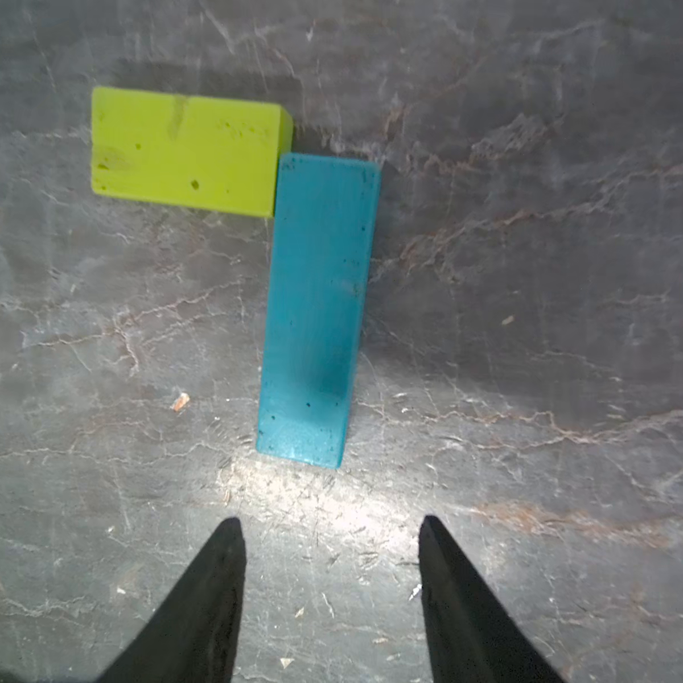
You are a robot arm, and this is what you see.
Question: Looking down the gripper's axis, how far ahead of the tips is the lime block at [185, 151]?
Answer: 63 millimeters

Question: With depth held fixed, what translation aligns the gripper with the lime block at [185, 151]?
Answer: Left: 46 millimeters; up: 82 millimeters

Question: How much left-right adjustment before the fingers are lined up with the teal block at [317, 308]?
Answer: Left: 6 millimeters

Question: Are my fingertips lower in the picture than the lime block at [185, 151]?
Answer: Yes

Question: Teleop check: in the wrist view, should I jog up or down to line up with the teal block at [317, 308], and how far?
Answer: Up: 41 millimeters

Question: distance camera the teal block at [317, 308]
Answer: 118 millimeters

